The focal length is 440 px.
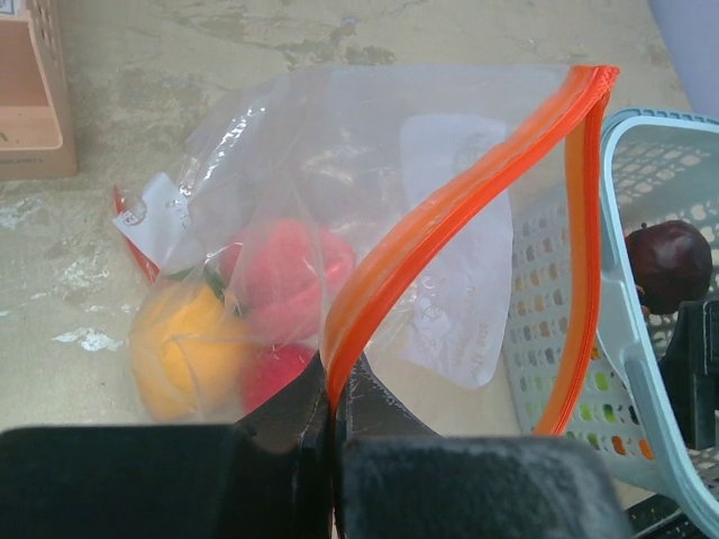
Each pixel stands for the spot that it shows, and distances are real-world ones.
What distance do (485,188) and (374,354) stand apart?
29.7cm

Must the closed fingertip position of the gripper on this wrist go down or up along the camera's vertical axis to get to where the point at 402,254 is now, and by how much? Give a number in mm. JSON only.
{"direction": "up", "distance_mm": 29}

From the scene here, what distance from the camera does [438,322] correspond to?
1.319 feet

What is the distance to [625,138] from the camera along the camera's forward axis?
32.4 centimetres

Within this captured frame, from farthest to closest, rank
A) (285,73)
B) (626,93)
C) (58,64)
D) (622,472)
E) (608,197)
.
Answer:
(626,93) > (285,73) > (58,64) > (622,472) > (608,197)

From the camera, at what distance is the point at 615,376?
281mm

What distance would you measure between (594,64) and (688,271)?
38.0cm

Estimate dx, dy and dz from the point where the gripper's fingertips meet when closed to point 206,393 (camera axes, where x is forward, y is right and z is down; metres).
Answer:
(0.110, -0.086, 0.047)

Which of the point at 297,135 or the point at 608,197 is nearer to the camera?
the point at 608,197

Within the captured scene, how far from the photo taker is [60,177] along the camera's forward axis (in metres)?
0.331

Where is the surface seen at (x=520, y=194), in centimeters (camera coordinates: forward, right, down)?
(48.2, 17.2, -8.7)

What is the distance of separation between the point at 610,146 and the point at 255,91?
0.306m

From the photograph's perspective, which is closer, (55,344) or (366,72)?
(55,344)

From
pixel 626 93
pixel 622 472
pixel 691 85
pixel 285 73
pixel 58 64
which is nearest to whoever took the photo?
pixel 622 472

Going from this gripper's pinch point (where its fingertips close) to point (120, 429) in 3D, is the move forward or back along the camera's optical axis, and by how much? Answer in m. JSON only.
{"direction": "back", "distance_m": 0.115}

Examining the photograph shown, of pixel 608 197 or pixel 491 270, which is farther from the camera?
pixel 491 270

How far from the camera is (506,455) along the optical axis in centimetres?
3.2

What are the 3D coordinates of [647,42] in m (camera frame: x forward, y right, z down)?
(0.668, 0.437, -0.358)

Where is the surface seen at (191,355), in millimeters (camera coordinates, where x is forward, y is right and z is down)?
(256, -102, 48)

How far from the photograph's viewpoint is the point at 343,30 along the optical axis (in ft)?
1.529

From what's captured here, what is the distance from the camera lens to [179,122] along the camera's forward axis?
37.6 centimetres

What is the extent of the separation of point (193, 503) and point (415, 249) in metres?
0.075

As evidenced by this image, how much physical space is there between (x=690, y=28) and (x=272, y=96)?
27.61 inches

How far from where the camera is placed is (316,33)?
45.2 centimetres

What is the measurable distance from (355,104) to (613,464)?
38.2cm

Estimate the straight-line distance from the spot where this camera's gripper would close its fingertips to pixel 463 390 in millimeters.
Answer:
287

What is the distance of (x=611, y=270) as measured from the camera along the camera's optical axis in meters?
0.262
